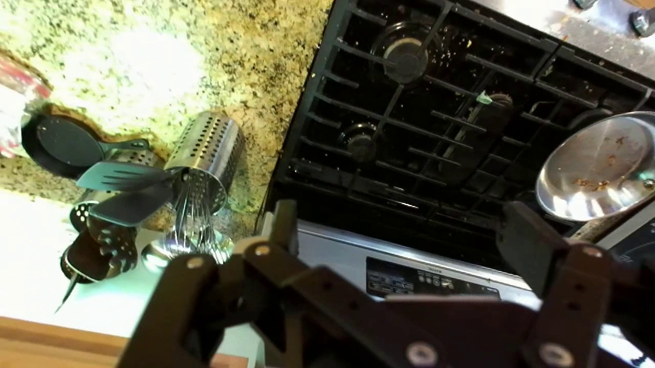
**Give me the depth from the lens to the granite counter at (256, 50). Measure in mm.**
roughly 677 mm

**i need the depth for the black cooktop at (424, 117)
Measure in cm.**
roughly 74.1 cm

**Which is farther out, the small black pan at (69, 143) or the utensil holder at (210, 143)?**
the small black pan

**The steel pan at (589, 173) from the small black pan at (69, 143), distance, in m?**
roughly 1.112 m

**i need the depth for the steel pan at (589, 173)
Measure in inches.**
roughly 31.8 in

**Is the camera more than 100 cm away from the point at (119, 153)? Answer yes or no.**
no

